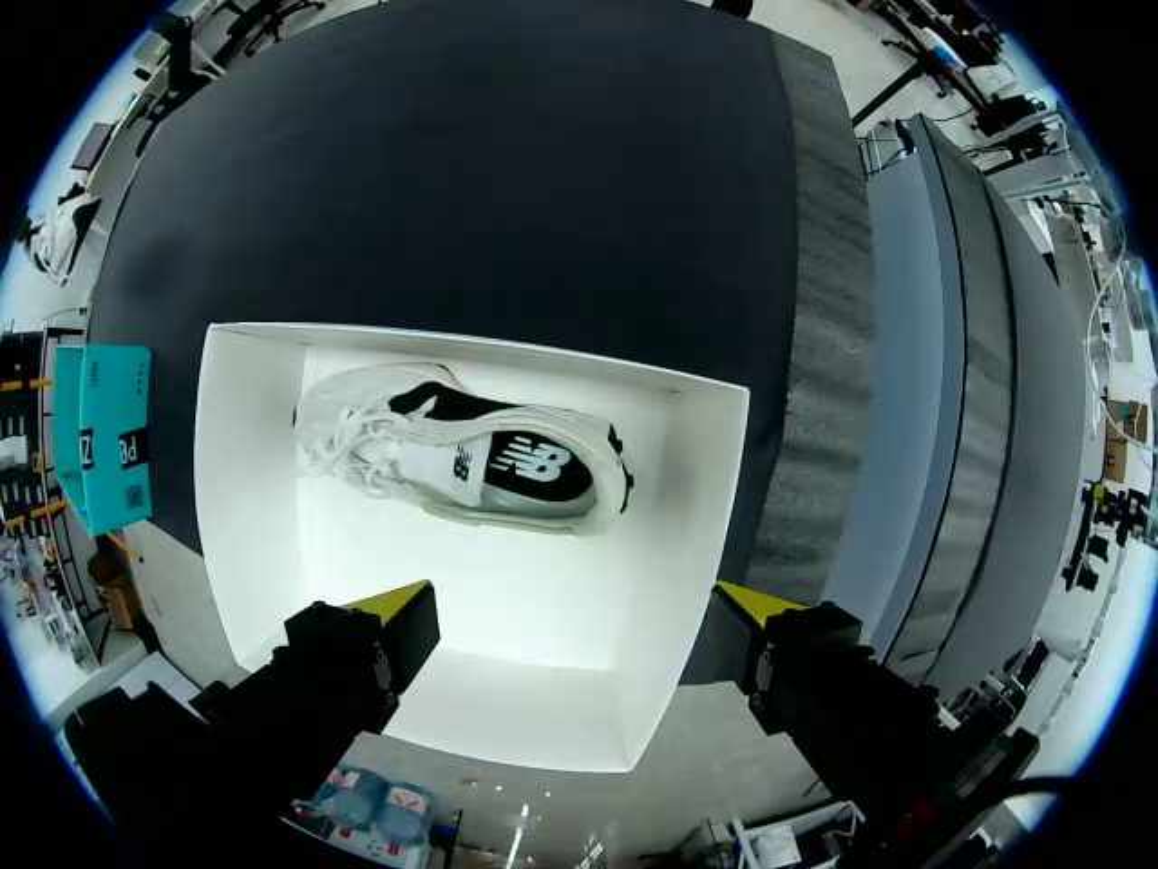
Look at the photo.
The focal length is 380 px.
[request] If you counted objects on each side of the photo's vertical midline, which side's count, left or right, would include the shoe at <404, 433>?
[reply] left
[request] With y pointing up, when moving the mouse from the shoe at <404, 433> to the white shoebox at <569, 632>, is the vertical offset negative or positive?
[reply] negative
